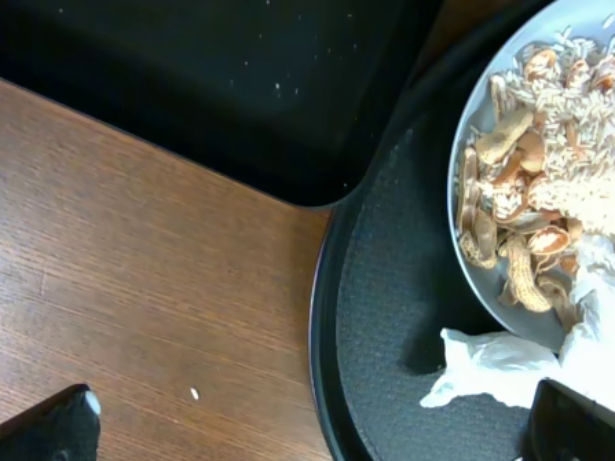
To be aimed dead at the shallow black tray seen at (152, 83), I should move in my camera view up.
Measured sideways from the fingers, the position of the shallow black tray seen at (152, 83) is 77 mm to the left.
The axial distance from the jaws to the shallow black tray seen at (152, 83) is 152 mm.
